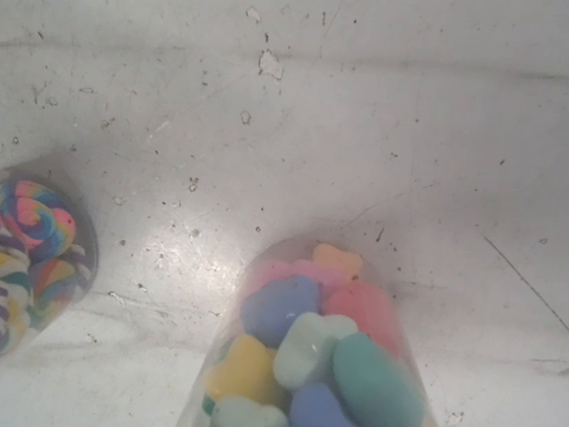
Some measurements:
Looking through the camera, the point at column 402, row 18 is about 15.6 cm away.
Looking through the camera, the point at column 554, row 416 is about 18.0 cm away.
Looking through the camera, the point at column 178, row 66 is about 16.6 cm away.
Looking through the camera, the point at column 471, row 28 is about 15.5 cm away.
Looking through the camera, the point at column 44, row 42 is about 16.8 cm away.
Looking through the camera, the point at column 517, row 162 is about 16.2 cm away.
